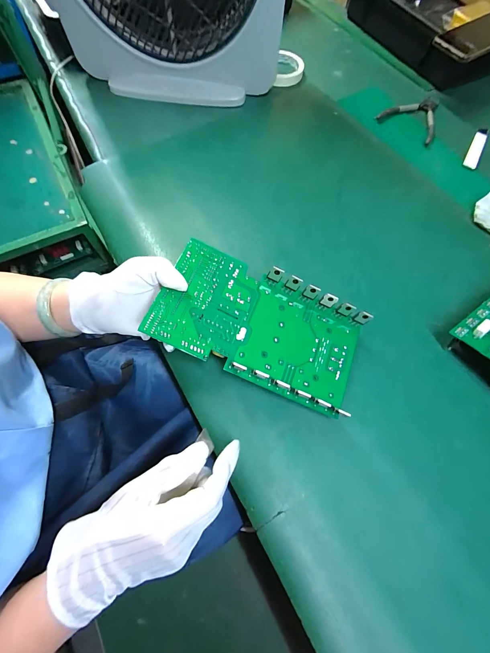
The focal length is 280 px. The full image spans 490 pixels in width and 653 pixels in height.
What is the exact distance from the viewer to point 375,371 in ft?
1.131

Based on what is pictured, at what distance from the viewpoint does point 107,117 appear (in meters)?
0.502

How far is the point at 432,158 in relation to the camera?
0.493 metres

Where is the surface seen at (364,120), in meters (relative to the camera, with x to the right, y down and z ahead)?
(0.231, -0.398, 0.535)

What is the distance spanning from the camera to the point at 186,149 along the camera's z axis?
480 millimetres

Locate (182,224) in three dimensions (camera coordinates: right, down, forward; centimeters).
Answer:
(-10.2, -16.5, 44.9)

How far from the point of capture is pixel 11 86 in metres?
0.695

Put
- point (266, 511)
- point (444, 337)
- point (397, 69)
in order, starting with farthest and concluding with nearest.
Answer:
point (397, 69)
point (444, 337)
point (266, 511)

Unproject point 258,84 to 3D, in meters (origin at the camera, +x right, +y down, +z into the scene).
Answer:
(0.026, -0.478, 0.547)

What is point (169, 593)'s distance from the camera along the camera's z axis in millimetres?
830

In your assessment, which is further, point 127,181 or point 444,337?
point 127,181

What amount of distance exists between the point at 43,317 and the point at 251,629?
1.010m

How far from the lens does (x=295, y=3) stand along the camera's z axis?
0.693 metres

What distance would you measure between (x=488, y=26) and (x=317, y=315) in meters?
0.711

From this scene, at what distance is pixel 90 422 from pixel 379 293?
1.407 feet

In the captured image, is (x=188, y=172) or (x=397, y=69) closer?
(x=188, y=172)

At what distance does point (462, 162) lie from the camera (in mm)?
491

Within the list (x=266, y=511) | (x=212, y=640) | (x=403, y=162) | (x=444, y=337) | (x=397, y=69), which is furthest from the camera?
(x=212, y=640)

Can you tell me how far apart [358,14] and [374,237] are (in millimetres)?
628

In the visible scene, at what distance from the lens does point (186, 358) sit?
0.332 m

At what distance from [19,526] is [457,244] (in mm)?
644

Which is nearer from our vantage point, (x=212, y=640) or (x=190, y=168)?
(x=190, y=168)

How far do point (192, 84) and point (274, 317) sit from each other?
506 millimetres
